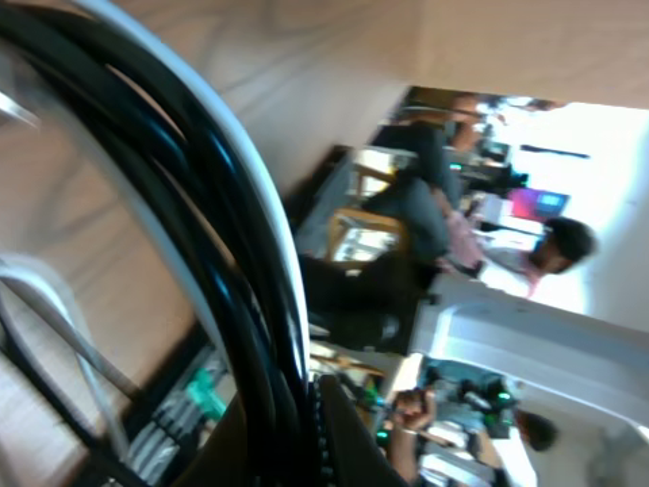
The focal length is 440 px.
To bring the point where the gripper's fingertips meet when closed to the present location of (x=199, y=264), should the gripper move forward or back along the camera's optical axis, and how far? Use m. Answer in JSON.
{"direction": "back", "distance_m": 0.028}

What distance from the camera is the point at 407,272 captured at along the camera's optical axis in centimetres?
37.4

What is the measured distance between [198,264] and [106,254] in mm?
217

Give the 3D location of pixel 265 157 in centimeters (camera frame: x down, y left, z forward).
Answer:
(-7.8, 5.4, 39.6)

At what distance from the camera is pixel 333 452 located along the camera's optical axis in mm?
63

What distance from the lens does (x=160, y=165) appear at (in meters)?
0.07

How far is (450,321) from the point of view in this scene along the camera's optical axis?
1.129ft

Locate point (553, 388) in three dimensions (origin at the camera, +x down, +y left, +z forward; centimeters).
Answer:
(10.7, -16.7, 33.2)

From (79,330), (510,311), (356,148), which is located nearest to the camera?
(79,330)

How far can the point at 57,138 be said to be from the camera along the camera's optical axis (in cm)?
20.6

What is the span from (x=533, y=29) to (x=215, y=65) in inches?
24.56

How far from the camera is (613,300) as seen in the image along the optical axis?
2.66 m

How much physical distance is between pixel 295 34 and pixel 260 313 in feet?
1.22

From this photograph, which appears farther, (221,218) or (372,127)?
(372,127)

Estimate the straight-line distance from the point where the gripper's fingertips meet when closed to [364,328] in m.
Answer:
0.27

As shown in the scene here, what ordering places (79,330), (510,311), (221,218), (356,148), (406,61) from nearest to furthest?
1. (221,218)
2. (79,330)
3. (510,311)
4. (356,148)
5. (406,61)

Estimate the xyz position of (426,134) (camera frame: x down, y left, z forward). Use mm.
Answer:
(-515, -478, 2117)

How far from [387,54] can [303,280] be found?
0.40 metres

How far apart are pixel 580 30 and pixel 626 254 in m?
2.26

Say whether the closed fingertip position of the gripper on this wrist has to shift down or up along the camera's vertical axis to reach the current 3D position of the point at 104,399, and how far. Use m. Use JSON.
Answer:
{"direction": "down", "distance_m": 0.071}

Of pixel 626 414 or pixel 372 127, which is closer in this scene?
pixel 626 414

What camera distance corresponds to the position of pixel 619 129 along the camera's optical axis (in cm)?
230.9

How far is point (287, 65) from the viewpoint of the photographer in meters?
0.39

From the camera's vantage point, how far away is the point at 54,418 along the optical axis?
0.818 feet

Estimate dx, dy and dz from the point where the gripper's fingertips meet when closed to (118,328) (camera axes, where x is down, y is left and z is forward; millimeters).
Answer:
(22, 128, 184)

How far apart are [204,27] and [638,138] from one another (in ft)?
8.61

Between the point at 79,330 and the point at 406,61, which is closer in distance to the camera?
the point at 79,330
